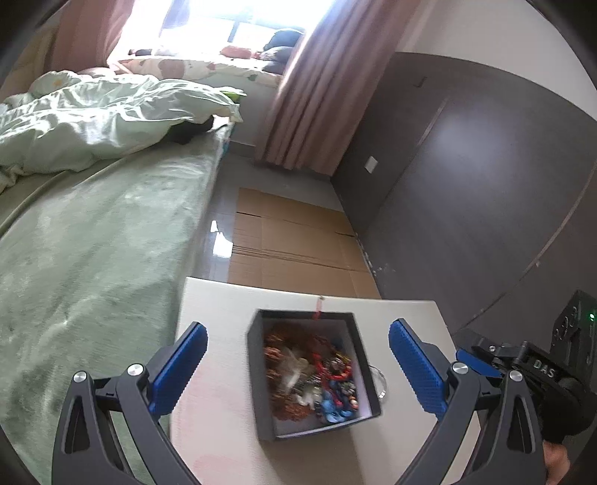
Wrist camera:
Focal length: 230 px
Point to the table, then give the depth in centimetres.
(220, 310), 25 cm
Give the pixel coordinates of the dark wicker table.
The camera can't see the dark wicker table from here.
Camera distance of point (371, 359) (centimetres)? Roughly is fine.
27 cm
